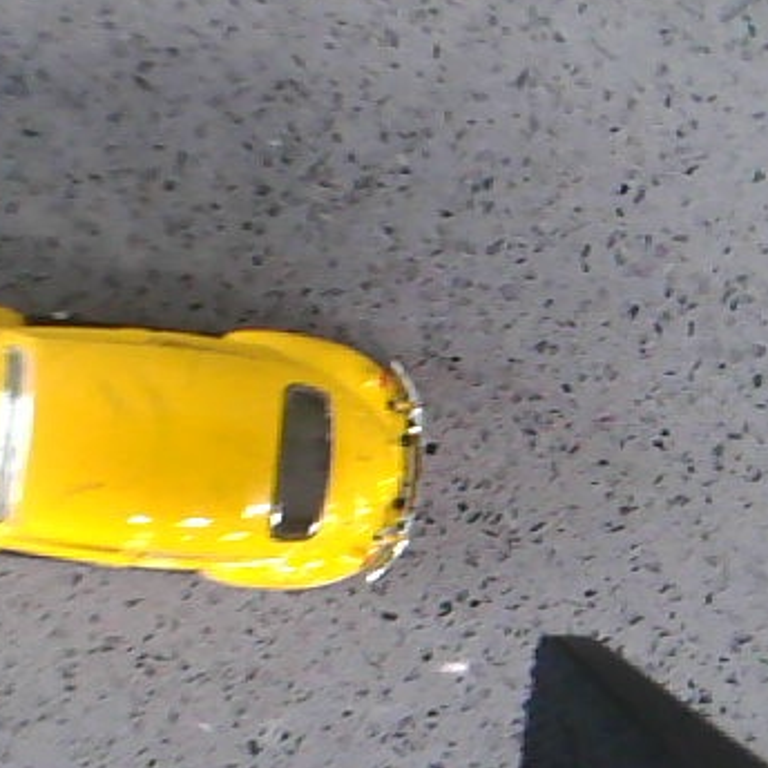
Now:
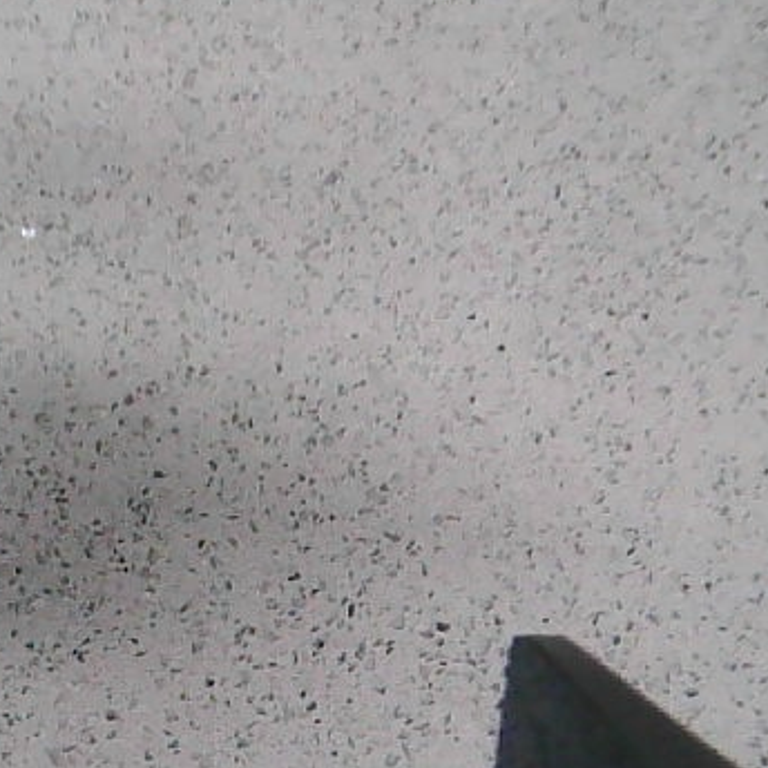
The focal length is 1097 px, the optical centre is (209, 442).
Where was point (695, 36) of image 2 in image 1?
out of view
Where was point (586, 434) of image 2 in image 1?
out of view
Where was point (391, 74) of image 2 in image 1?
[673, 557]
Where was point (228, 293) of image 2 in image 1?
out of view
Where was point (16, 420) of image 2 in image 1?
out of view
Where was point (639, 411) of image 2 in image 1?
out of view
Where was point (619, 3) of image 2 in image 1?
out of view
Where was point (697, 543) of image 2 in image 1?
out of view
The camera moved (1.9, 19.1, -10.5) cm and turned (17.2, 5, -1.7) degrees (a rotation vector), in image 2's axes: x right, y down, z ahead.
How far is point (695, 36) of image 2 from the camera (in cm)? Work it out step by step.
Match in image 1: out of view, so can't triangulate
Estimated depth ≈ 32.1 cm
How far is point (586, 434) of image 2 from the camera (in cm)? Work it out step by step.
Match in image 1: out of view, so can't triangulate
Estimated depth ≈ 28.0 cm
